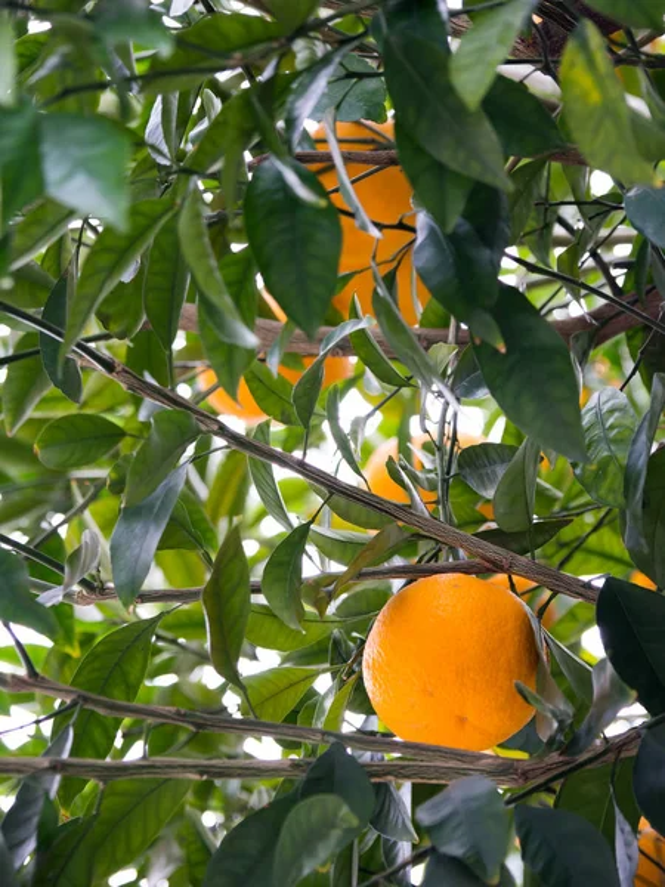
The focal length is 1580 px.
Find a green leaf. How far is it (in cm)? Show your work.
Pixel: (111, 683)
Edge pixels: (64, 804), (139, 620)
Size in the image = sqrt((139 - 64)**2 + (804 - 620)**2) = 199 px
True size ~ 9.0 cm
Depth = focal length * true size / size in the image = 1580 * 9.0 / 199 = 71.5 cm
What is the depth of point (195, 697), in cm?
84.5
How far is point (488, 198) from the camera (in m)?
0.565
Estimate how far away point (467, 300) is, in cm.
55.7
